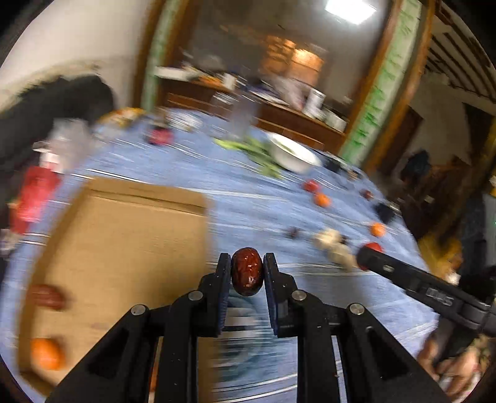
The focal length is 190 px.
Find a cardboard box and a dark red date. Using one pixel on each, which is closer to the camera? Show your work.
Cardboard box: at (128, 244), depth ≈ 20.2 cm
Dark red date: at (247, 267), depth ≈ 10.9 cm
Depths: 10.9 < 20.2
Closer: dark red date
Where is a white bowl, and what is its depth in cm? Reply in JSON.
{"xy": [290, 154], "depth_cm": 42.7}
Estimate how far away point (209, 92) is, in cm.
90.8
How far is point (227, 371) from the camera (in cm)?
13.5
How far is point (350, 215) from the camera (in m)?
0.42
